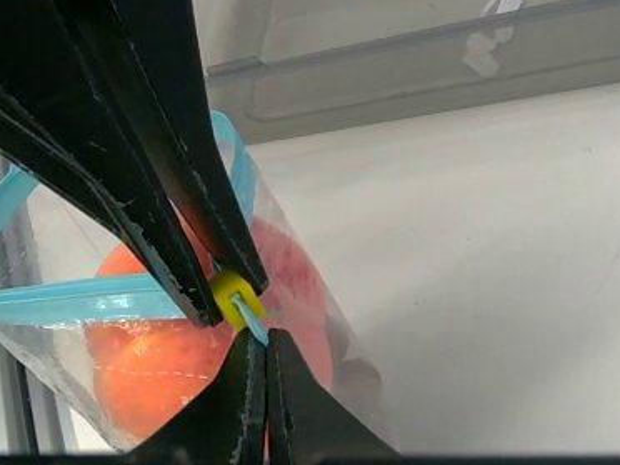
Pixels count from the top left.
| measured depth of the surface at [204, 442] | 0.082 m |
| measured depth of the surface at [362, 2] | 0.552 m |
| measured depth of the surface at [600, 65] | 0.411 m |
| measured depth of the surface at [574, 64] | 0.413 m |
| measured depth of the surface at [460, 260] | 0.373 m |
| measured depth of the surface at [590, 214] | 0.367 m |
